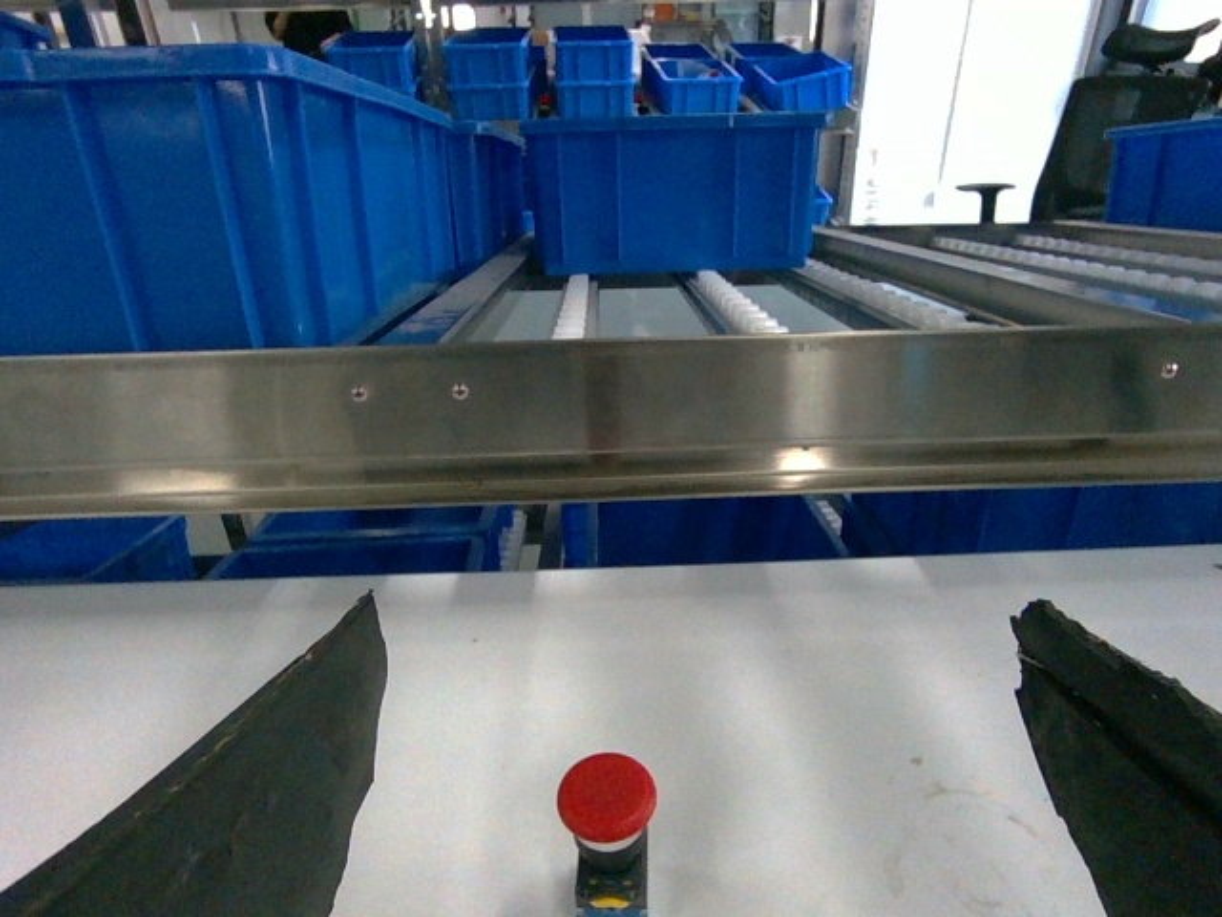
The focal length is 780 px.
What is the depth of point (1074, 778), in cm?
9.1
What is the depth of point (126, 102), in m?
0.38
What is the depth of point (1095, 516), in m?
0.83
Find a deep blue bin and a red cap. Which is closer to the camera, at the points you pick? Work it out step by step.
Deep blue bin: at (205, 195), depth ≈ 39.9 cm
Red cap: at (608, 793), depth ≈ 29.3 cm
Depths: 29.3 < 39.9
Answer: red cap
